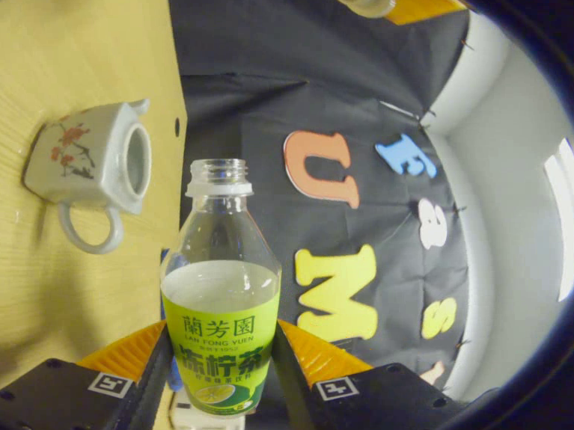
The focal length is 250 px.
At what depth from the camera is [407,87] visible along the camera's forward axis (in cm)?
112.7

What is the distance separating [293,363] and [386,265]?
81.4 cm

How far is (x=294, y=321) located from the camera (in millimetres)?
625

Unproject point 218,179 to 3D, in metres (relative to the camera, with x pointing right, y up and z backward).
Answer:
(-0.032, 0.019, -0.108)

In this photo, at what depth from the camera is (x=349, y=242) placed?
2.580 ft

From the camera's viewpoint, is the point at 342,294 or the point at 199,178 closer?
the point at 199,178

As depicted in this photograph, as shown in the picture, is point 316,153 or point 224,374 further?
point 316,153

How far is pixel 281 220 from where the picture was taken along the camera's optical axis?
72.4 cm

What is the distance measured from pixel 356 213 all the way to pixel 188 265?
806 millimetres

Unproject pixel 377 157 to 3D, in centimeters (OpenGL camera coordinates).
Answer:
(43.2, 29.4, -103.2)

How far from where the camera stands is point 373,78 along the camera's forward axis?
102.6 cm

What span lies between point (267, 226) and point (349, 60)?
0.960m

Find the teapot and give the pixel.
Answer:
(93, 167)

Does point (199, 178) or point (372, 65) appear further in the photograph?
point (372, 65)

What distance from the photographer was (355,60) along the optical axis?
0.891m

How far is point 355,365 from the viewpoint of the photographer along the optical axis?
8.8cm

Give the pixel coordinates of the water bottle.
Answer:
(221, 295)

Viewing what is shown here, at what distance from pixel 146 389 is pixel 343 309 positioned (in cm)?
72.3

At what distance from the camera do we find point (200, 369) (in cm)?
9.8
